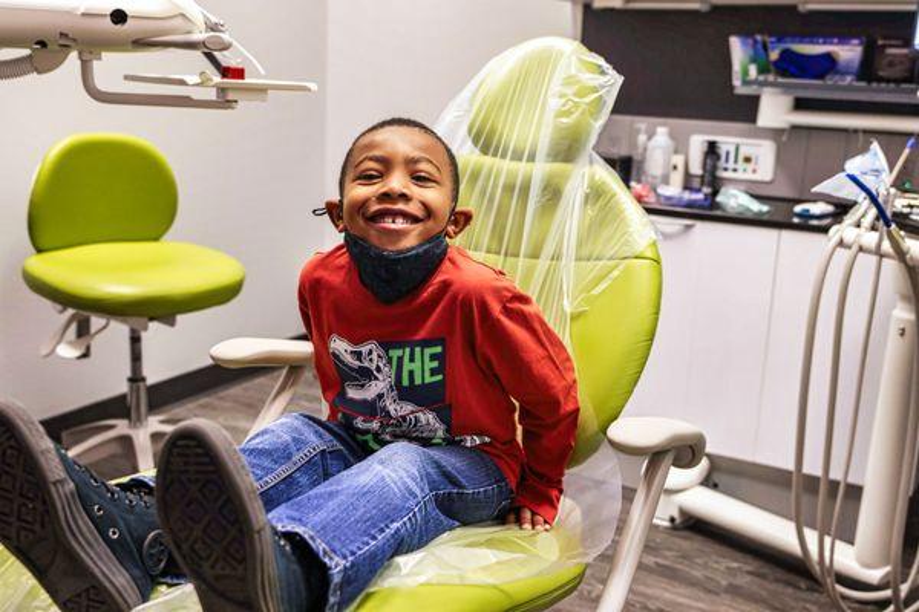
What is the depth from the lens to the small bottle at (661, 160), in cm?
293.8
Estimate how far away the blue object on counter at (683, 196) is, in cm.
273.8
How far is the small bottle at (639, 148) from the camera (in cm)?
300.6
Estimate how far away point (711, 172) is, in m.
2.91
